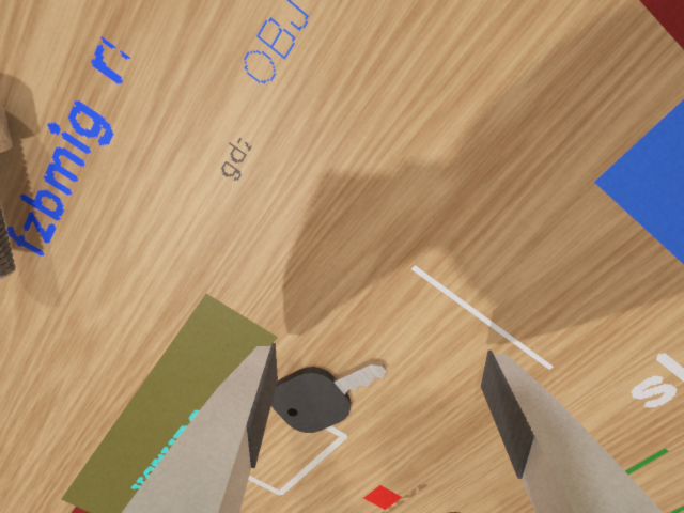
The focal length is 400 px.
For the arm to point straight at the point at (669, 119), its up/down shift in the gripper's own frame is 7 centimetres up.
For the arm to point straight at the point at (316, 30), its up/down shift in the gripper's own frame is 9 centimetres up.
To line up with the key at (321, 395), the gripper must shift left.
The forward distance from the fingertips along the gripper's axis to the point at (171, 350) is 2 centimetres.
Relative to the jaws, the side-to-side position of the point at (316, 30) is 2 centimetres to the left.
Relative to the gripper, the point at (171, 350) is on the left.
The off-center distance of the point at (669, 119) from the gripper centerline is 7 centimetres to the right.
